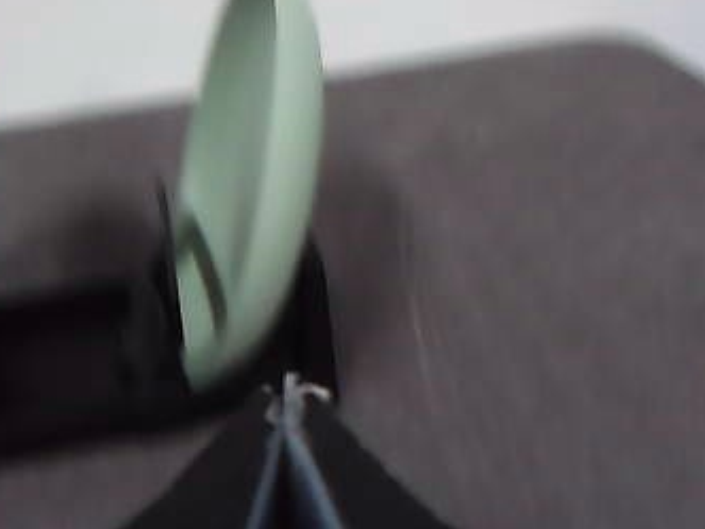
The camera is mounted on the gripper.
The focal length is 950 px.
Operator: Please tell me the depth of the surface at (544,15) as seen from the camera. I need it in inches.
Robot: Around 32.2 in.
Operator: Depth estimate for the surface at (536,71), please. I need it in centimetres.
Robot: Around 76.9 cm.
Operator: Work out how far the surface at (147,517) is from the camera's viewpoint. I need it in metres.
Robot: Around 0.092 m.
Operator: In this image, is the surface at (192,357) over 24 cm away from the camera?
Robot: Yes.
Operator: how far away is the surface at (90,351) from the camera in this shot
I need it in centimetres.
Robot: Around 47.8 cm.
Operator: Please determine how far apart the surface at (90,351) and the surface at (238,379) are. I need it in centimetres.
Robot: Around 9.9 cm.
